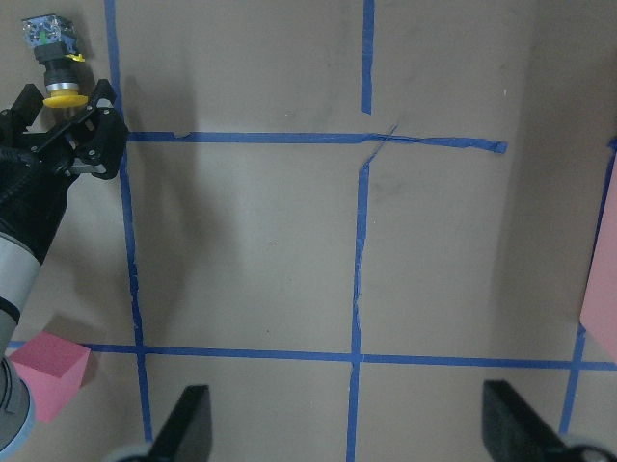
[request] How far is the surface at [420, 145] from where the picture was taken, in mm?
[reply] 432
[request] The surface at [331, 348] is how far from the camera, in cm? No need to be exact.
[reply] 49
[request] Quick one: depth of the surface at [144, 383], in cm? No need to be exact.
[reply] 51
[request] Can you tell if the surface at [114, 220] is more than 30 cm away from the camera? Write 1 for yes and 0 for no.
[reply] 1
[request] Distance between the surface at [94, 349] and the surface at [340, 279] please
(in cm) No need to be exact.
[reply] 29
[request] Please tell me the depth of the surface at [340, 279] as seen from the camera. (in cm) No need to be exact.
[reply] 47
